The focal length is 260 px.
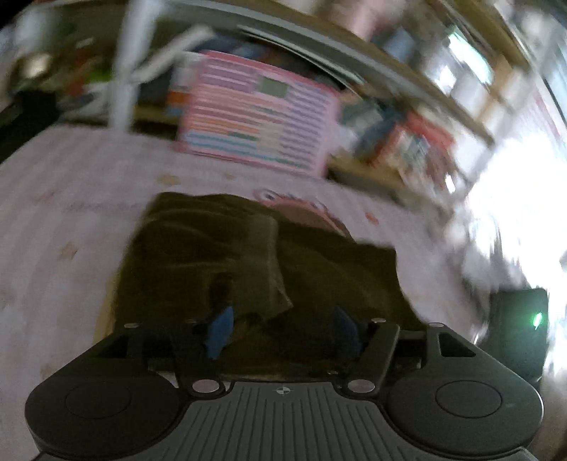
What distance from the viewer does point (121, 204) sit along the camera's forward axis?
297mm

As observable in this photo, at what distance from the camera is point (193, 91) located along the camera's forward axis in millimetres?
419

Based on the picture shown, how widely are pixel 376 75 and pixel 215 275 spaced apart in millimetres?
661

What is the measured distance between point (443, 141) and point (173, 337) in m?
0.85

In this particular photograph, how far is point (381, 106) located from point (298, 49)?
26.9 centimetres

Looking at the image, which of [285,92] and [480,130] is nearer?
[285,92]

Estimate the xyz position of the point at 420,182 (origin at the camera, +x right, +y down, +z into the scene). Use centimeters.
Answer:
(41.3, -18.7, 71.2)

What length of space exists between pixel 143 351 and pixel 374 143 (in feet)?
2.33

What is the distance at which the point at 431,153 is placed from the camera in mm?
633

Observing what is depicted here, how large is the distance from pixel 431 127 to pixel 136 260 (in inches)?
30.73

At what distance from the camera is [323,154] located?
1.822 ft

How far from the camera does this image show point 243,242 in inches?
9.33

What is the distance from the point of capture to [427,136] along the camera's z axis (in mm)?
647

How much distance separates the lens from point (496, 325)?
40.7cm

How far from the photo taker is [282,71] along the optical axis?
461mm

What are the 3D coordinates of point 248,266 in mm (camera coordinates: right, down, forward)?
(-30, 19, 221)

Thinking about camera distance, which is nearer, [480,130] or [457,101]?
[457,101]

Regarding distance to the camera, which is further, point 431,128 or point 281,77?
point 431,128

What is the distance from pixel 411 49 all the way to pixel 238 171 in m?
0.46

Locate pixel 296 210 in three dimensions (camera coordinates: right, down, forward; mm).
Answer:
(20, -56, 429)

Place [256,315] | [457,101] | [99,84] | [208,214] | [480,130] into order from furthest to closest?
[480,130]
[457,101]
[99,84]
[208,214]
[256,315]

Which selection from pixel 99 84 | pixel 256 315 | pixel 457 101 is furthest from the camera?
pixel 457 101

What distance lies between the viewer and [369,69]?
1.812 ft
